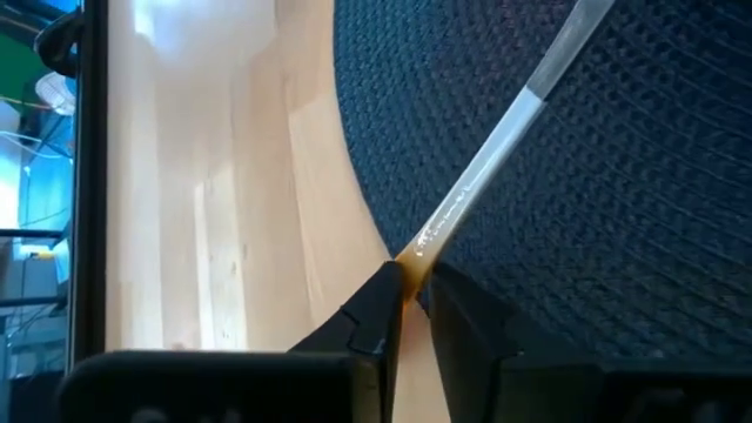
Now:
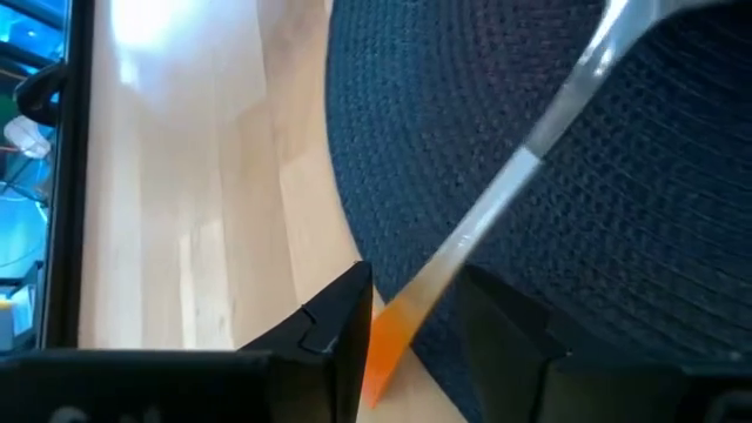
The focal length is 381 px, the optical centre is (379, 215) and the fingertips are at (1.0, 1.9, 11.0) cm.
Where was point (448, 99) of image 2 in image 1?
[459, 36]
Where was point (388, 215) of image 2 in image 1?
[393, 159]
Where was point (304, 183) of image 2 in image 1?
[312, 130]
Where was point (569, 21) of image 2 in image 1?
out of view
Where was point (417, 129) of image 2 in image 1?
[426, 69]
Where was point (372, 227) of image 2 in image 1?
[377, 172]
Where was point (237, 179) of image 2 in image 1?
[248, 126]
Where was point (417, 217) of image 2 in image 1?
[423, 161]
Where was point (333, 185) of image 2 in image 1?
[340, 130]
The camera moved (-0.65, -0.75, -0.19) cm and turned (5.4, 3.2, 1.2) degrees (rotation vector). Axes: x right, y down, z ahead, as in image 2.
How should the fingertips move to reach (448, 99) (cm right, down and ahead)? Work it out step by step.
Match in image 1: (459, 36)
Lens distortion: small
Corrected for the turn = (459, 36) rotated by (-5.4, -3.2, -1.2) degrees = (431, 78)
Shift in y = 78 - 99 = -21 px
Pixels from centre = 78 - 215 = -137 px
Depth = (focal length × move down - pixels from centre × move ahead) / shift = (381 × (-0.75) - (-137) × (-0.19)) / (-21) = (-285.75 - 26.03) / (-21) = -311.78 / (-21) = 14.8 cm
Right of the camera = (x - centre x) × depth / focal length = (448 - 379) × 14.8 / 381 = 2.7 cm
Down from the camera = (y - centre y) × depth / focal length = (99 - 215) × 14.8 / 381 = -4.5 cm
From the fingertips = (right, down, depth) - fingertips = (2.7, -4.5, 14.8) - (1.0, 1.9, 11.0) = (1.7, -6.4, 3.8) cm
Is that point where the fingertips would close? no
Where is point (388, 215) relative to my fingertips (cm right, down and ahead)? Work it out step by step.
Match in image 1: (393, 159)
Lens distortion: small
Corrected for the turn = (393, 159) rotated by (-5.4, -3.2, -1.2) degrees = (371, 195)
Shift in y = 195 - 215 = -20 px
Pixels from centre = 195 - 215 = -20 px
Depth = (focal length × move down - pixels from centre × move ahead) / shift = (381 × (-0.75) - (-20) × (-0.19)) / (-20) = (-285.75 - 3.8) / (-20) = -289.55 / (-20) = 14.5 cm
Right of the camera = (x - centre x) × depth / focal length = (388 - 379) × 14.5 / 381 = 0.3 cm
Down from the camera = (y - centre y) × depth / focal length = (215 - 215) × 14.5 / 381 = 0.0 cm
From the fingertips = (right, down, depth) - fingertips = (0.3, 0.0, 14.5) - (1.0, 1.9, 11.0) = (-0.7, -1.9, 3.5) cm
Is that point where the fingertips would close? no
